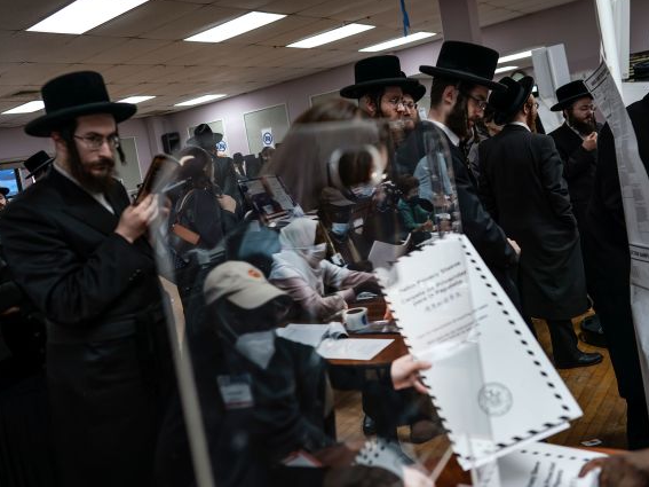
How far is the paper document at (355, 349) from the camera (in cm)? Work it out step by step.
Endpoints: (316, 349), (384, 349)
True size ≈ 10.2 cm
Size in pixels = 384 − 316 = 68 px
Focal length ≈ 550 px
Distance = focal length × true size ÷ size in pixels = 550 × 10.2 ÷ 68 = 82.5 cm
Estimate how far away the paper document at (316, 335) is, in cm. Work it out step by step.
Endpoints: (278, 335), (346, 333)
True size ≈ 8.7 cm
Size in pixels = √((346 − 278)² + (335 − 333)²) = 68 px
Distance = focal length × true size ÷ size in pixels = 550 × 8.7 ÷ 68 = 70.4 cm
